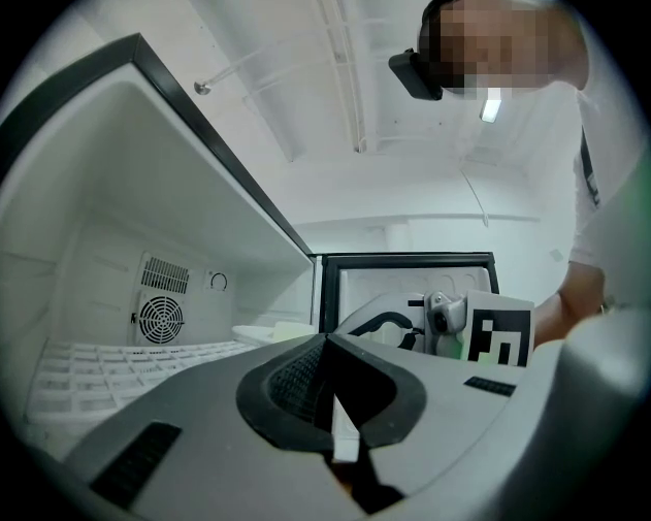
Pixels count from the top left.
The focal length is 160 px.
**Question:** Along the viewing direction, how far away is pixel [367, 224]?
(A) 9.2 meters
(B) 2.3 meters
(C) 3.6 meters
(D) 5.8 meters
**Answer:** (B)

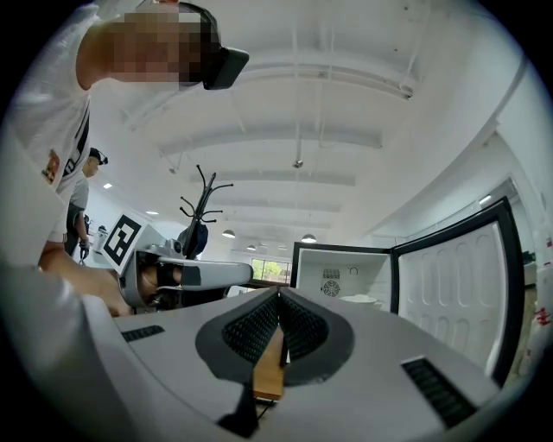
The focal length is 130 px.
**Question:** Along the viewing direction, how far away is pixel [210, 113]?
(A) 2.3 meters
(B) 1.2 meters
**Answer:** (A)

